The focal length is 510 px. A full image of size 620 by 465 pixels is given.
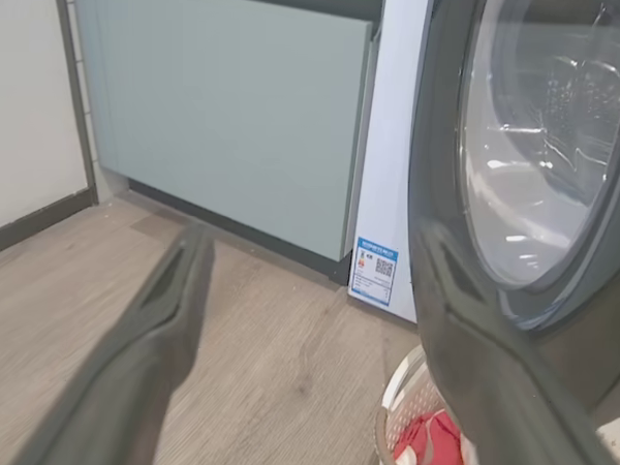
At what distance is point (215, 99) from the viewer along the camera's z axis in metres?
0.816

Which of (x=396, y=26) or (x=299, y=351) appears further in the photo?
(x=299, y=351)

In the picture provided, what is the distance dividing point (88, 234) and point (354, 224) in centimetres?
57.5

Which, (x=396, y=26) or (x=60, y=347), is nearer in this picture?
(x=396, y=26)

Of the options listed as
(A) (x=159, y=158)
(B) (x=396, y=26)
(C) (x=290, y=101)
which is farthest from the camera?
(A) (x=159, y=158)

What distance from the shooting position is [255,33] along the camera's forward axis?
27.78 inches

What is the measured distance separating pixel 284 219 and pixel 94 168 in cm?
49.5

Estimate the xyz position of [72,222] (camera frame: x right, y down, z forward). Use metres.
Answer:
(-0.496, -0.022, 1.088)

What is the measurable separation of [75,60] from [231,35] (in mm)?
397

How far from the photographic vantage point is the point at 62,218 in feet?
3.567

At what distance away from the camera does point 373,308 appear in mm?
881

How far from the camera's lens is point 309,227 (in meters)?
0.845

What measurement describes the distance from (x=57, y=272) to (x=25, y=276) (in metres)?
0.052

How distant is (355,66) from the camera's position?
649 mm

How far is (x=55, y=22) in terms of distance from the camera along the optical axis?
0.884 metres

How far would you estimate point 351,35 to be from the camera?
630mm

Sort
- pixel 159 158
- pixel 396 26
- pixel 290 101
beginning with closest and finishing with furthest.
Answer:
pixel 396 26 → pixel 290 101 → pixel 159 158

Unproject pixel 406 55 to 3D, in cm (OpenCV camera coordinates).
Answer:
(11.8, -21.7, 60.2)

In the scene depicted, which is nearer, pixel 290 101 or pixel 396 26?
pixel 396 26

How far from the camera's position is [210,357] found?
80.1cm

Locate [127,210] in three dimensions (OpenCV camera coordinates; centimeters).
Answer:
(-39.8, -5.1, 113.2)

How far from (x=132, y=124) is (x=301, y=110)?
398 millimetres

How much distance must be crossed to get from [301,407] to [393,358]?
163 millimetres
